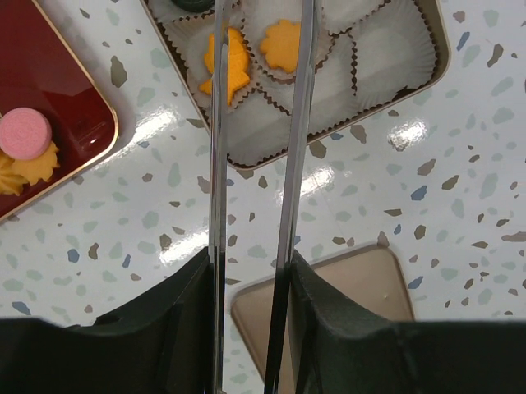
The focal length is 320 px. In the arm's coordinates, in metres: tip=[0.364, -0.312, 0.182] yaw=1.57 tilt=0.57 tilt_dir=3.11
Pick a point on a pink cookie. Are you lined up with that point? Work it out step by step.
Pink cookie: pixel (25, 133)
Spot straight below the gripper: (253, 179)
Error right in the image ~ -0.193 m
Error up in the image ~ 0.044 m
Image right, in the arm's axes = (cos(yaw), sin(yaw)) = (cos(1.57), sin(1.57)) = (0.001, 1.000)
Image up, in the arm's axes = (-sin(yaw), cos(yaw)) = (-1.000, 0.001)
Move = error right * image right + error up * image up = -0.193 * (0.001, 1.000) + 0.044 * (-1.000, 0.001) = (-0.044, -0.193) m
New position = tip + move = (0.364, -0.312) + (-0.044, -0.193) = (0.320, -0.505) m
Length of the move = sqrt((-0.044)**2 + (-0.193)**2) = 0.198 m
Lined up (within 0.02 m)? 0.198 >= 0.02, so no
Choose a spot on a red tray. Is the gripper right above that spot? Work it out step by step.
Red tray: pixel (57, 89)
Spot straight below the gripper: (253, 179)
Error right in the image ~ -0.170 m
Error up in the image ~ 0.081 m
Image right, in the arm's axes = (cos(yaw), sin(yaw)) = (cos(1.57), sin(1.57)) = (0.001, 1.000)
Image up, in the arm's axes = (-sin(yaw), cos(yaw)) = (-1.000, 0.001)
Move = error right * image right + error up * image up = -0.170 * (0.001, 1.000) + 0.081 * (-1.000, 0.001) = (-0.081, -0.170) m
New position = tip + move = (0.364, -0.312) + (-0.081, -0.170) = (0.283, -0.482) m
Length of the move = sqrt((-0.081)**2 + (-0.170)**2) = 0.188 m
Lined up (within 0.02 m)? 0.188 >= 0.02, so no
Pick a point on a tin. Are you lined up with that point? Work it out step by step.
Tin: pixel (442, 57)
Spot straight below the gripper: (253, 179)
Error right in the image ~ 0.141 m
Error up in the image ~ 0.103 m
Image right, in the arm's axes = (cos(yaw), sin(yaw)) = (cos(1.57), sin(1.57)) = (0.001, 1.000)
Image up, in the arm's axes = (-sin(yaw), cos(yaw)) = (-1.000, 0.001)
Move = error right * image right + error up * image up = 0.141 * (0.001, 1.000) + 0.103 * (-1.000, 0.001) = (-0.103, 0.141) m
New position = tip + move = (0.364, -0.312) + (-0.103, 0.141) = (0.261, -0.171) m
Length of the move = sqrt((-0.103)**2 + 0.141**2) = 0.175 m
Lined up (within 0.02 m)? 0.175 >= 0.02, so no
